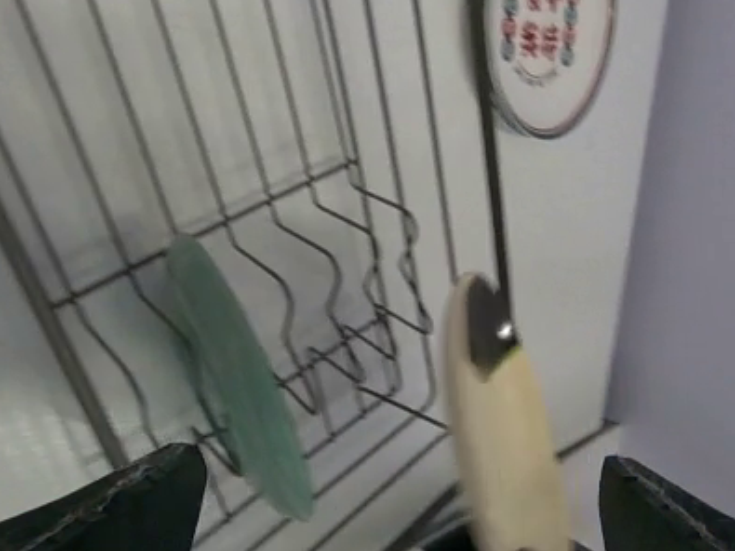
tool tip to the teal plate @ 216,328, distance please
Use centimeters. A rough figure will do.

18 centimeters

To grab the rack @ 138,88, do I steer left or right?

Left

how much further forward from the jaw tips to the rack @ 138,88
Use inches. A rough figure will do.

10 inches

